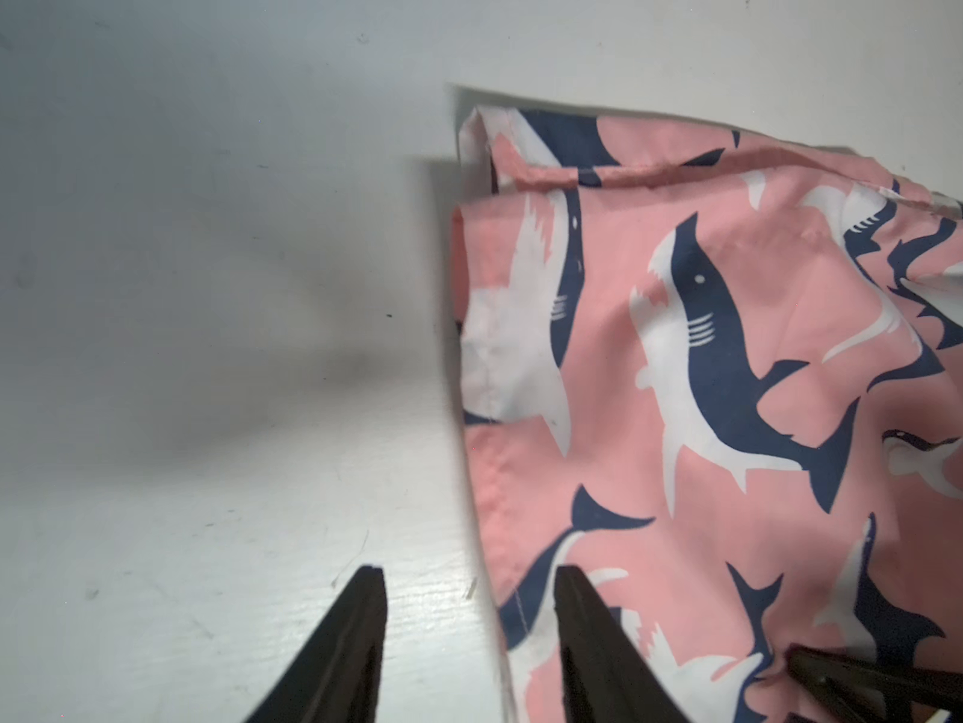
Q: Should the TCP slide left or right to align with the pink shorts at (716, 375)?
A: I'm going with right.
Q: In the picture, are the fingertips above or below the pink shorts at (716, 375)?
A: In the picture, the fingertips are below the pink shorts at (716, 375).
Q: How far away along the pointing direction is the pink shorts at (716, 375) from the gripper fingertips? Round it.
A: Close to 0.09 m.
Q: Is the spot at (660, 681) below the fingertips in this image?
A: Yes.
